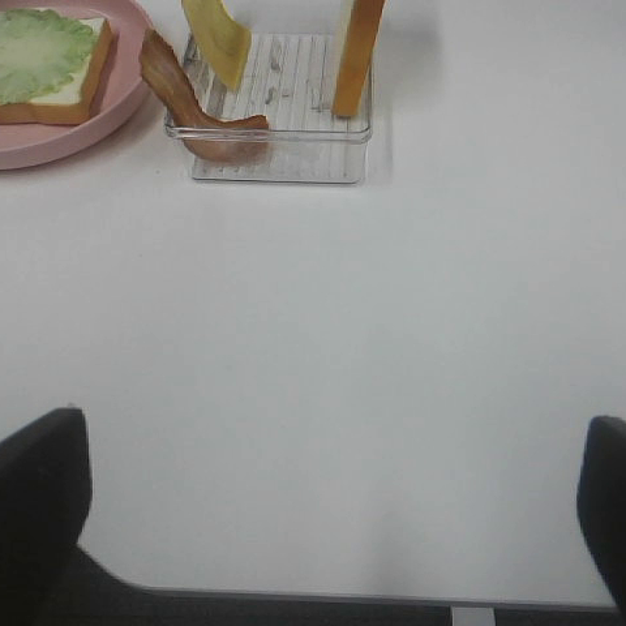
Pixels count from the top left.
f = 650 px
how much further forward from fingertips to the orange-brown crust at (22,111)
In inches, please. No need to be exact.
15

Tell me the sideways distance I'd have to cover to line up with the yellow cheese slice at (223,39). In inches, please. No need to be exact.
3 to the left

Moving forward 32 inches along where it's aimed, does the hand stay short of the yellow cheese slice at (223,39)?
No.

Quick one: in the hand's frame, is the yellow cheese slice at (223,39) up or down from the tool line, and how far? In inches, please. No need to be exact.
3 up

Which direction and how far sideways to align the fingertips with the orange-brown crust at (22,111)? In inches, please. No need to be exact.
8 to the left

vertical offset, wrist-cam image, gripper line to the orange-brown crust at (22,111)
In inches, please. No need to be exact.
1 up

